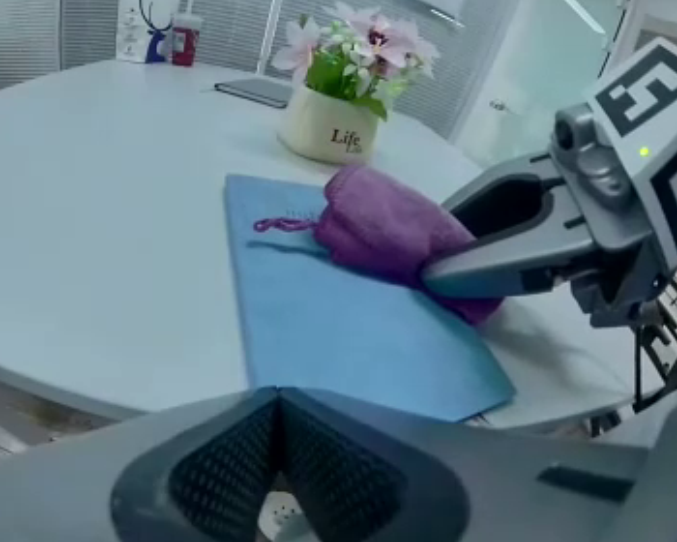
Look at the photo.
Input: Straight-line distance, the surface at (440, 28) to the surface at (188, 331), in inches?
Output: 65.7
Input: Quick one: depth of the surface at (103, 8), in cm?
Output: 77.0
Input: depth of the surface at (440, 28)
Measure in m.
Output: 1.143
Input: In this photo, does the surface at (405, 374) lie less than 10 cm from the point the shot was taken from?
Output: No.
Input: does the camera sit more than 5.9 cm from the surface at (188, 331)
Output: Yes.
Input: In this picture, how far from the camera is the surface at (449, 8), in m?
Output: 1.079
